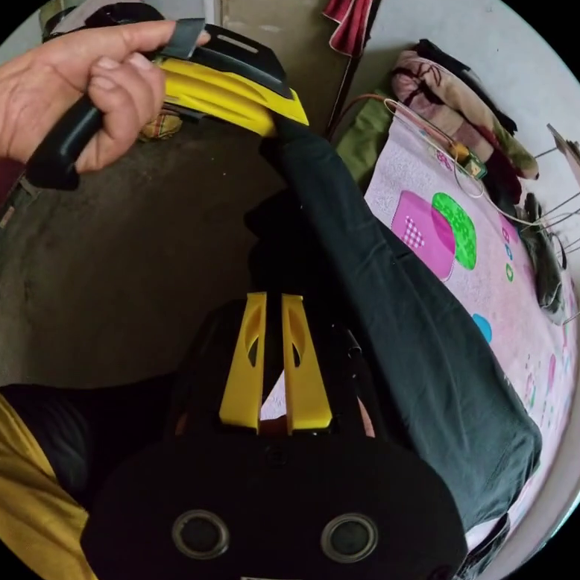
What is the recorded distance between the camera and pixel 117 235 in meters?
1.020

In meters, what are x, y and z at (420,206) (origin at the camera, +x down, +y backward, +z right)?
(-0.153, -0.329, 0.240)

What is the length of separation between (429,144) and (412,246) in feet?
1.279

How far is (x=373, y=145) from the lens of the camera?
35.1cm

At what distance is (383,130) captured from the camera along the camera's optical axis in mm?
380

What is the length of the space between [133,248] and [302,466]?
4.510 ft

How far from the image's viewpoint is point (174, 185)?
119.6cm

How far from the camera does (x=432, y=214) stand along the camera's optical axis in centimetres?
33.3

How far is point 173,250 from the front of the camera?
103.1 cm

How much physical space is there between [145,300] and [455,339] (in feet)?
3.931

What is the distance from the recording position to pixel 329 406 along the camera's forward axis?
6.3 cm

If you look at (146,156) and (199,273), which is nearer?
(199,273)

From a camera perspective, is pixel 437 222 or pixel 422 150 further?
pixel 422 150

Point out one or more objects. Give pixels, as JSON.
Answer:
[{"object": "bed", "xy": [509, 302]}, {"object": "pants", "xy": [397, 317]}]

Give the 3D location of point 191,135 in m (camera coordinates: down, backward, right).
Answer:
(-1.301, -1.350, -0.793)

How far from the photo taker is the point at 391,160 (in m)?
0.343

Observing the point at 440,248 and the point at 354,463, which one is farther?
the point at 440,248

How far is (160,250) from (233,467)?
4.105 feet
